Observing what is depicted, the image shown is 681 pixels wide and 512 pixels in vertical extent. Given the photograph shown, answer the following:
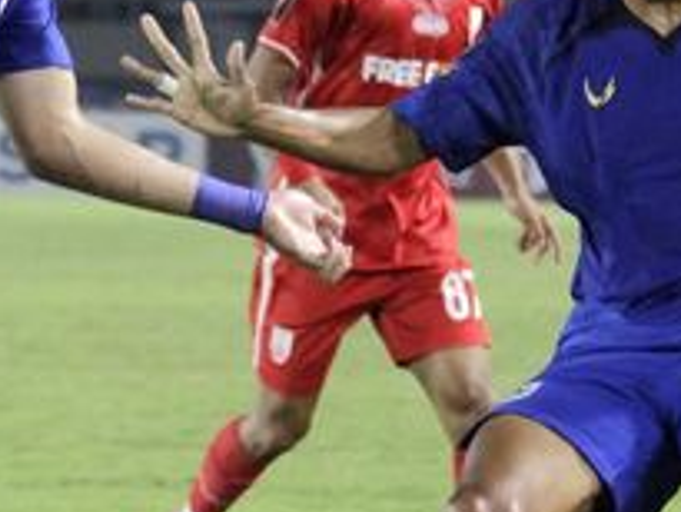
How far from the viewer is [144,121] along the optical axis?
2952 inches

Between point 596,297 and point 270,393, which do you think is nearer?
point 596,297

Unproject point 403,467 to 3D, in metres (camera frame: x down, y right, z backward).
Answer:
(0.82, 0.25, -25.87)

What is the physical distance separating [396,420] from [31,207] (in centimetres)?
3857

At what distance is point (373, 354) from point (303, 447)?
9.97m

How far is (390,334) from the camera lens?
20.1 metres

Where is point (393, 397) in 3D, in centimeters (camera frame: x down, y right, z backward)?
(68, 26, -3193)

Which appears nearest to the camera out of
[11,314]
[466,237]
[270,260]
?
[270,260]

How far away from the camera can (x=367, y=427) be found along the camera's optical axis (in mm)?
29027

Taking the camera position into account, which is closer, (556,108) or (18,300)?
(556,108)

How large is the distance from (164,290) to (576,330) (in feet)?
105

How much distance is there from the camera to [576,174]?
12.6m

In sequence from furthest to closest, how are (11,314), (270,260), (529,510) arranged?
(11,314) → (270,260) → (529,510)

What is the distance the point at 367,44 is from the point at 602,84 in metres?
7.54

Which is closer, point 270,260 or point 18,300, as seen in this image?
point 270,260

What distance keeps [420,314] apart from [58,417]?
9477 millimetres

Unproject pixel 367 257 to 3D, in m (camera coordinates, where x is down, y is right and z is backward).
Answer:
(0.01, 0.08, -19.94)

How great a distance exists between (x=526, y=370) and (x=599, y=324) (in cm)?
2068

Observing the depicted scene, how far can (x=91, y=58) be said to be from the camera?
75603 mm

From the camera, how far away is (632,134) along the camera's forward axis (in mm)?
12459

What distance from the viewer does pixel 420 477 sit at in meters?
25.2

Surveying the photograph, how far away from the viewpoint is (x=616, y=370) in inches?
486

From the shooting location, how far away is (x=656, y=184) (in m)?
12.4
